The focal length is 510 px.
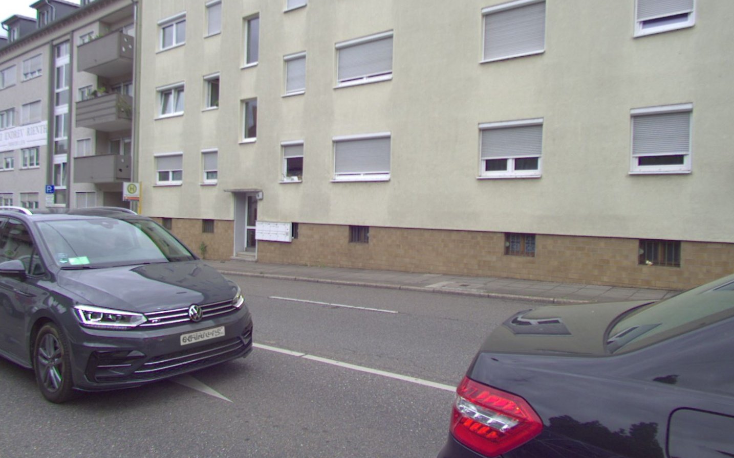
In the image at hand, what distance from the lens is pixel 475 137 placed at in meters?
13.3

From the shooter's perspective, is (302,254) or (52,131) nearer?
(302,254)

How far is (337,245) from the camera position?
16.1m

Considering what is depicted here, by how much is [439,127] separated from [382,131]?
74.6 inches

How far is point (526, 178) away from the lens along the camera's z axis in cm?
1258

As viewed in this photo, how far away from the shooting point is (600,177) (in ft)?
38.2

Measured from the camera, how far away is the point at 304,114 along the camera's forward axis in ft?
55.1

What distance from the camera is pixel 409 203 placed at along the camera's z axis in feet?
47.5

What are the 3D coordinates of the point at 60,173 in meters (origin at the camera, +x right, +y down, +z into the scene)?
(-17.51, -3.08, 28.09)

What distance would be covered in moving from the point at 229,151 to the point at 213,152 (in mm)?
972

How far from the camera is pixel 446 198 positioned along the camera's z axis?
13.8 metres

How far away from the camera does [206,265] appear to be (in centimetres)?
519

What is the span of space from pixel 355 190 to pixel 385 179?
3.43 ft

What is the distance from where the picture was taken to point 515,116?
41.7 feet

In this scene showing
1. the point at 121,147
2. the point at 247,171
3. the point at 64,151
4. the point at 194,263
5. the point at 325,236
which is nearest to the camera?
the point at 194,263

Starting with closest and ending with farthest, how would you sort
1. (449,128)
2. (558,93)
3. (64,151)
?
1. (558,93)
2. (449,128)
3. (64,151)

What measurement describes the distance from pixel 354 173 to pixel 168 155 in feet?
33.1

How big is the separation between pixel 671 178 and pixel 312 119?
1015cm

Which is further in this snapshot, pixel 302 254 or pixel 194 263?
pixel 302 254

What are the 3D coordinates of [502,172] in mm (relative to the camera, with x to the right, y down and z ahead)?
(3408, -1394, 13083)

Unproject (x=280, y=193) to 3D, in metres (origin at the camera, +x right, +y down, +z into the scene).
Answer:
(-3.00, -1.20, 17.49)

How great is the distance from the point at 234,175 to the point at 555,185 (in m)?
11.5

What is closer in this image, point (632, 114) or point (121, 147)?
point (632, 114)
